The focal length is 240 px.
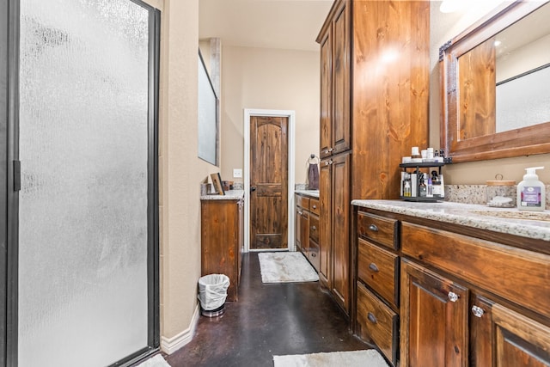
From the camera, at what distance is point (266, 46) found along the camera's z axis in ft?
12.3

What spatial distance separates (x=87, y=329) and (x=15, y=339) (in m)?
0.28

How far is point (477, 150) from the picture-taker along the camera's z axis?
4.65ft

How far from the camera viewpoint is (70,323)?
3.75 ft

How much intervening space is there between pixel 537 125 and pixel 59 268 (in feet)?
7.48

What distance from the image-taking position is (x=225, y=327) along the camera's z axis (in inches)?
69.4

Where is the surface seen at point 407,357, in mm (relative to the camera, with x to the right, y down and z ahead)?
(618, 808, 1131)

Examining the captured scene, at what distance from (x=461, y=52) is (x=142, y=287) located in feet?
7.99

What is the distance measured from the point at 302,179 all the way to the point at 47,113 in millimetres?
3186

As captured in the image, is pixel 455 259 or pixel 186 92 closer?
pixel 455 259

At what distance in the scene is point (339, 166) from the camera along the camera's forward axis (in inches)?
74.4

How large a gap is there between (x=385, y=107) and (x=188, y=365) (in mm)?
2024

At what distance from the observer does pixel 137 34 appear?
4.61 ft

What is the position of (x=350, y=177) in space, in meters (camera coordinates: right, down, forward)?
(0.52, -0.04, 1.69)

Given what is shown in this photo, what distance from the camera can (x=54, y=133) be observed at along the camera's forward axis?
1081 mm

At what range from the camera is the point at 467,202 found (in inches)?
58.2

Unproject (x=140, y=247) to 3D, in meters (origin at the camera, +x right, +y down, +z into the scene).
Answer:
(-0.79, 0.38, 1.43)

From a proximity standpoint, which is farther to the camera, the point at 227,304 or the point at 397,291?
the point at 227,304

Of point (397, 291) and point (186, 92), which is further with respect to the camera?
point (186, 92)

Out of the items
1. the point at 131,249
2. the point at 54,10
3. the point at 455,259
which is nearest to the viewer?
the point at 455,259

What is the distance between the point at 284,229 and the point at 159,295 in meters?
2.52

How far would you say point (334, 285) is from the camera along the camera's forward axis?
1996 mm

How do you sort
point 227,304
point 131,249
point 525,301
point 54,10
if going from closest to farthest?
point 525,301 → point 54,10 → point 131,249 → point 227,304
